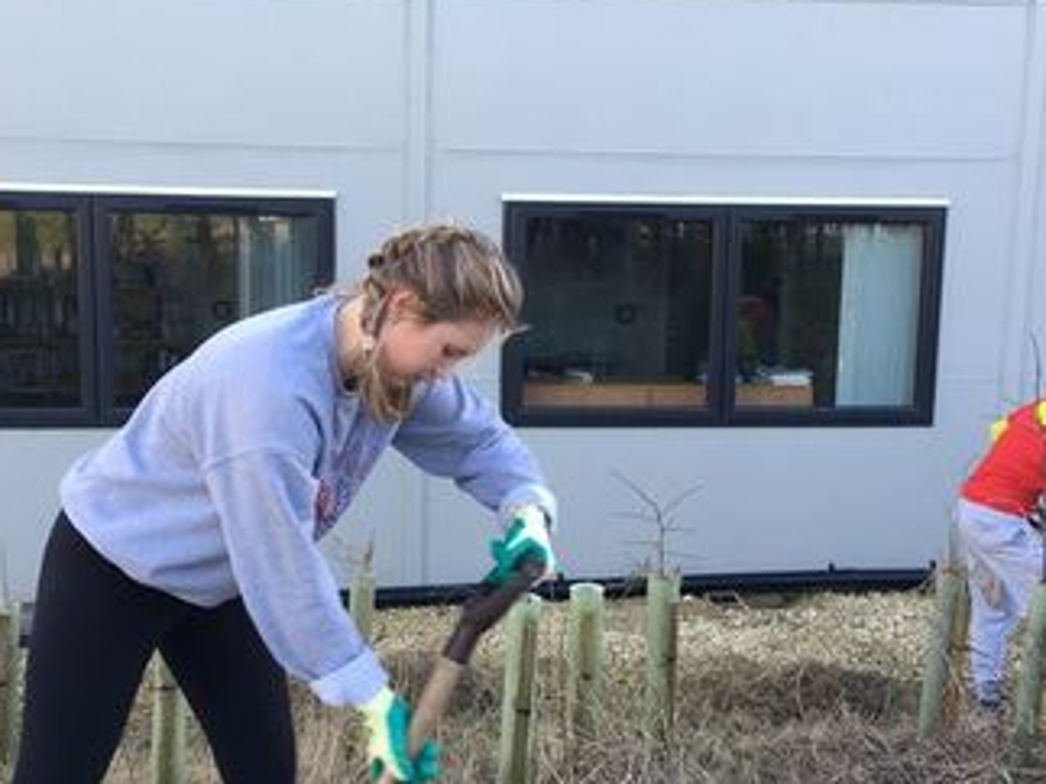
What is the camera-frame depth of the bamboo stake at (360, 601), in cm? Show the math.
Edges: (364, 562), (365, 641)
True span across the line of sight ≈ 20.8 cm
Apparent span = √((365 - 364)² + (641 - 562)²) = 79 px
Focal length ≈ 1550 px
Depth = focal length · true span / apparent span = 1550 · 20.8 / 79 = 408.1 cm
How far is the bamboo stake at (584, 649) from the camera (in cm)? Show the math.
Edges: (587, 582), (586, 733)
True span across the line of sight ≈ 36.5 cm
Apparent span = √((587 - 586)² + (733 - 582)²) = 151 px
Depth = focal length · true span / apparent span = 1550 · 36.5 / 151 = 374.7 cm
